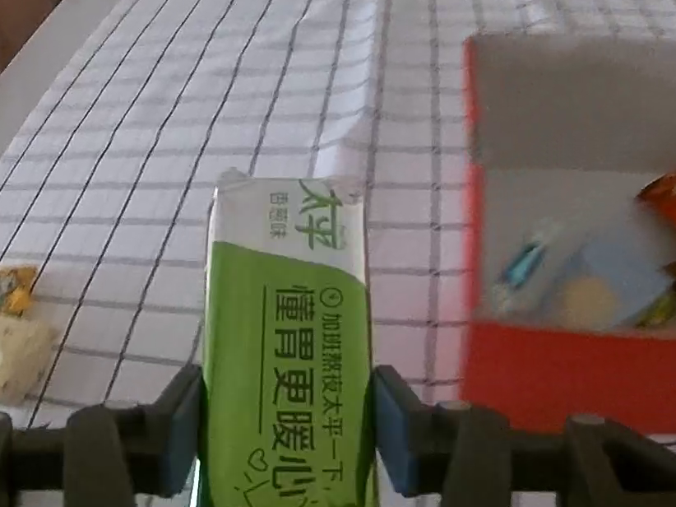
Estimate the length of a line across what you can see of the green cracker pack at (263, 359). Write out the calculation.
Physical size ≈ 3.5 cm
Edges: (201, 359), (371, 359)
Size in the image = 371 - 201 = 170 px
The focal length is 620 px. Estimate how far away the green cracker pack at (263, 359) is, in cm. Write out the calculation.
Distance = focal length · physical size / size in the image = 620 · 3.5 / 170 = 12.8 cm
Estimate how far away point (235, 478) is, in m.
0.11
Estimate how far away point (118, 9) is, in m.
0.72
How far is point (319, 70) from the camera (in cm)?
53.6
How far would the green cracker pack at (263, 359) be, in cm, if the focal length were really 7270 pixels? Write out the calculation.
Distance = focal length · physical size / size in the image = 7270 · 3.5 / 170 = 149.7 cm
